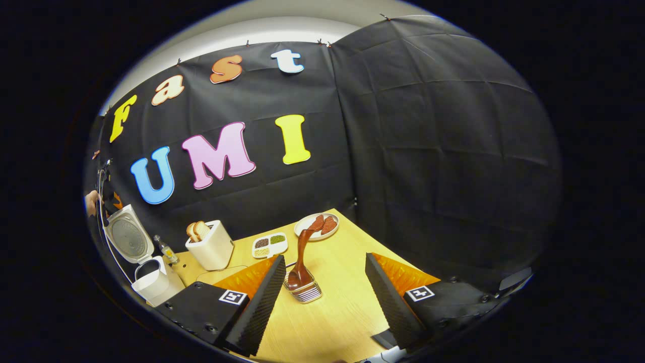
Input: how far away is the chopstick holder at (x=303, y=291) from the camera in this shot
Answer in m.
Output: 0.290m.
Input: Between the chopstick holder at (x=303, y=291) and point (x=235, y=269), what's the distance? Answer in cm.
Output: 35.1cm.
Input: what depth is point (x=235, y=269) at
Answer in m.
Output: 0.467m.
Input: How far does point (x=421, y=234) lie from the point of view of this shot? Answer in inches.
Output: 28.5in.
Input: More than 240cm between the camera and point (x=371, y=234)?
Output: Nope.
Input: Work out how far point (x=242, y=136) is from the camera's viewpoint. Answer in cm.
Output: 72.3cm.
